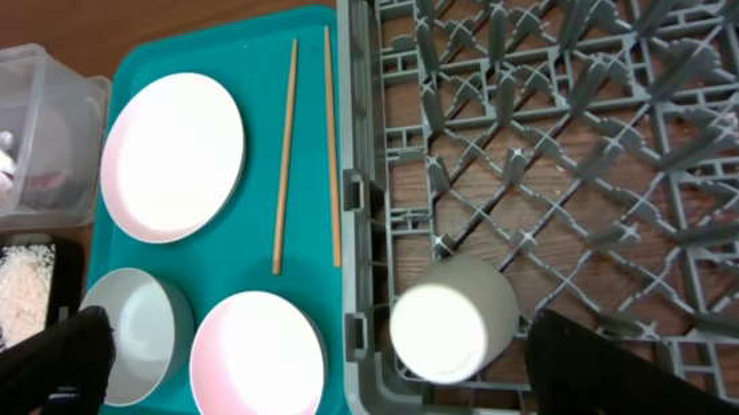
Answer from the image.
More than 10 cm wide: is that true of the white cup? Answer: No
Let me know the depth of the white cup. Measure in cm. Just the number. Answer: 23.9
